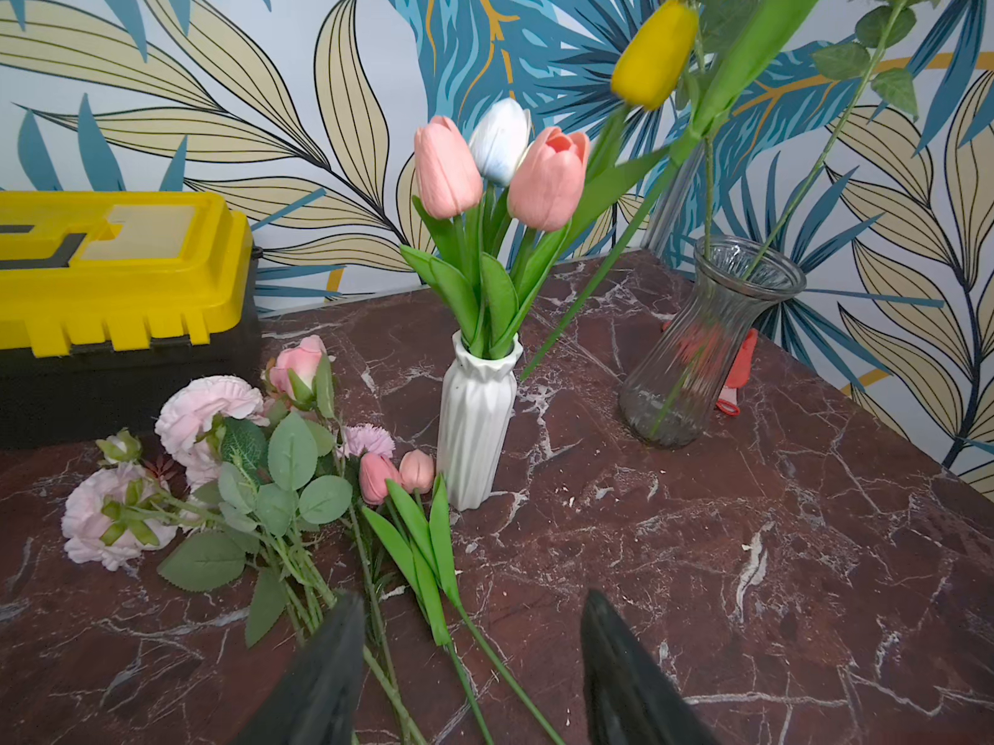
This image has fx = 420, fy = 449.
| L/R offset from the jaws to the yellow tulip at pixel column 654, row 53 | right 94 mm |
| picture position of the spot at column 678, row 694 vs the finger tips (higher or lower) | lower |
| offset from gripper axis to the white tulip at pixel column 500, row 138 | right 18 mm, up 92 mm |
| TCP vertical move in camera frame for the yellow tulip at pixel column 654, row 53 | up |
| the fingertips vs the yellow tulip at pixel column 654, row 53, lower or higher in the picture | lower |
